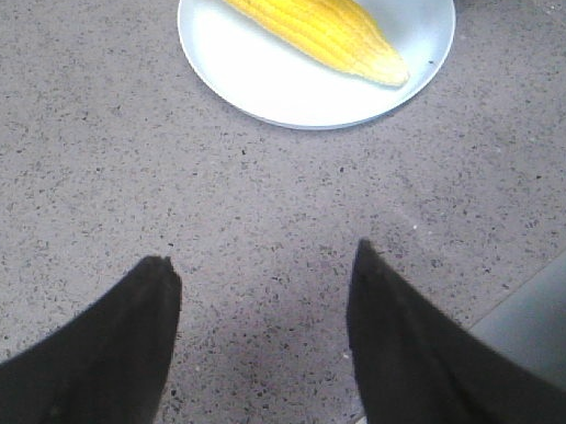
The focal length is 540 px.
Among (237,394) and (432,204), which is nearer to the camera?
(237,394)

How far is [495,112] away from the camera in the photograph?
13.47 inches

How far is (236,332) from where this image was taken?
0.954 ft

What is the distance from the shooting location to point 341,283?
0.985 ft

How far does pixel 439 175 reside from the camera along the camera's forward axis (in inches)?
12.80

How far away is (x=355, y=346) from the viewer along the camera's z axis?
0.121 metres

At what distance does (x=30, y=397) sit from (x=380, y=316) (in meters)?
0.064

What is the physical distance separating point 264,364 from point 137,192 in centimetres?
12.5

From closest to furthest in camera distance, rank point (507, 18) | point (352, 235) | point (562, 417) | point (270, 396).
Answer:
point (562, 417) < point (270, 396) < point (352, 235) < point (507, 18)

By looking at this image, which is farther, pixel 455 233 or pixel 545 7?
pixel 545 7

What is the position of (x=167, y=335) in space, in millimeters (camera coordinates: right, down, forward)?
(-25, 26, 116)

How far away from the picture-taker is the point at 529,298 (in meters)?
0.295

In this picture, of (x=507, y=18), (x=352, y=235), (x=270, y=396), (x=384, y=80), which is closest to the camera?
(x=270, y=396)

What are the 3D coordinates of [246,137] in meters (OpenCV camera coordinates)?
(-0.023, -0.047, 0.336)

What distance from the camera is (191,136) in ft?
1.106

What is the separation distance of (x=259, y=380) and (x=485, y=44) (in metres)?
0.261

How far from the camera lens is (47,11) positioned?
38.1 centimetres

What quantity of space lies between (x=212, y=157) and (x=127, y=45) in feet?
0.364

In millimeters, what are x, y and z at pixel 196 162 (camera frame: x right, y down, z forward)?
(-53, -31, 330)

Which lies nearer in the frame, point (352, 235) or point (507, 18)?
point (352, 235)

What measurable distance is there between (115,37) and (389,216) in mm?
226

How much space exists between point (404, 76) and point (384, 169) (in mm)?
60

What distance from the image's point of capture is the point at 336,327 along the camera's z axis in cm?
29.1
